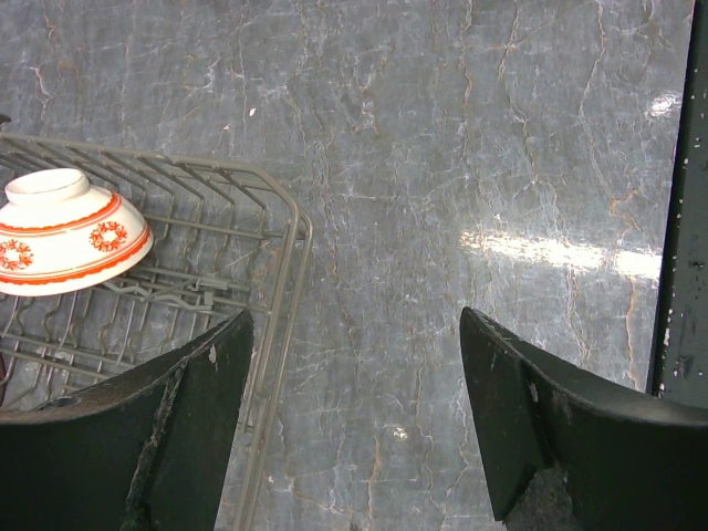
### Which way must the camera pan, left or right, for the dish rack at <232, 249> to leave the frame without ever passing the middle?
Right

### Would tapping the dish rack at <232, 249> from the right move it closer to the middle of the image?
No

